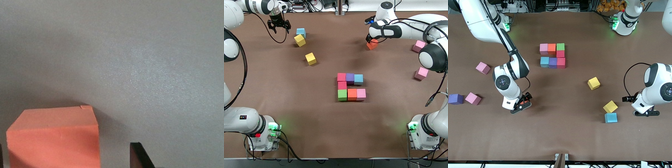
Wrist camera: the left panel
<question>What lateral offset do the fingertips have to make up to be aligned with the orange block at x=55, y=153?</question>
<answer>left by 0.007 m</answer>
